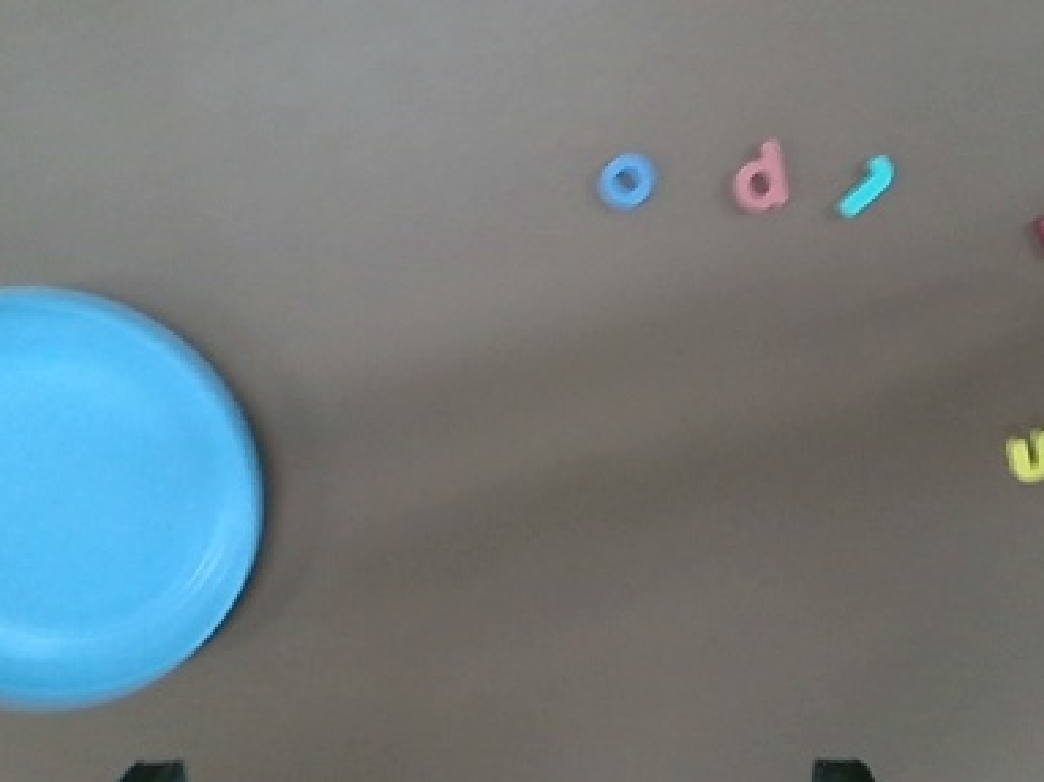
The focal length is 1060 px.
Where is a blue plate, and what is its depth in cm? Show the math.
Position in the image: (31, 489)
Opposite edges: (31, 290), (31, 707)
Size in the image = 707 − 290 = 417 px
Real size ≈ 20.0 cm
Depth = focal length × real size / size in the image = 1060 × 20.0 / 417 = 50.8 cm
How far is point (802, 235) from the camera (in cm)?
53.4
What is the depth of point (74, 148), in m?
0.479
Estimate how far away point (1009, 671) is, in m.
0.598
